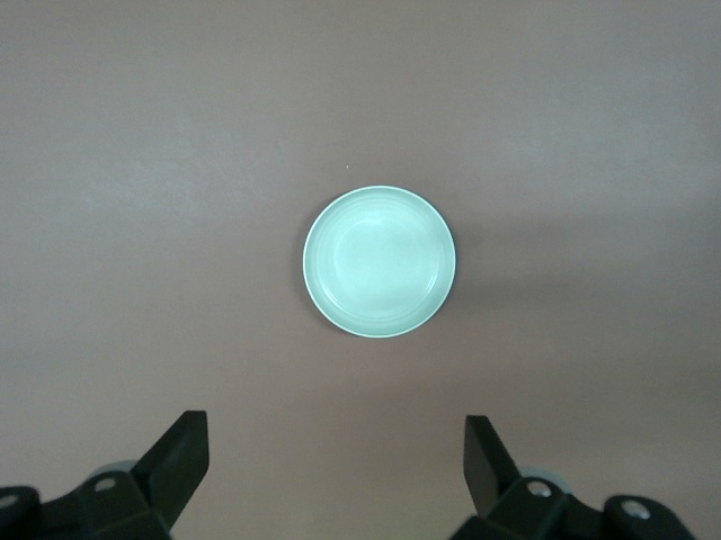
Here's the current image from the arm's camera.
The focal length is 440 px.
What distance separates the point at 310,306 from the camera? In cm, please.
54.2cm.
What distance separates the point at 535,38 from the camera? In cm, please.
49.2cm.
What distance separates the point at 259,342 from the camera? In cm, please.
54.6cm.
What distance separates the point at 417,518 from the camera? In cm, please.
57.9cm.
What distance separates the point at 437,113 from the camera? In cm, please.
50.4cm.
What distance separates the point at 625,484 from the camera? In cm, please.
59.4cm.
